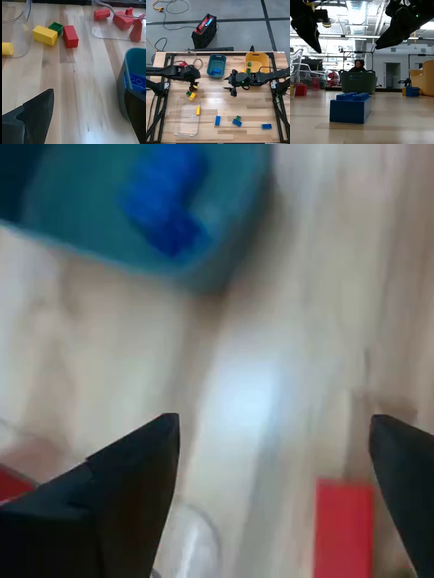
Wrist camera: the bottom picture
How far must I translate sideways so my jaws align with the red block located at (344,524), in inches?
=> right 1.7
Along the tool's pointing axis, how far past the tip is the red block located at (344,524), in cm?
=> 6.6
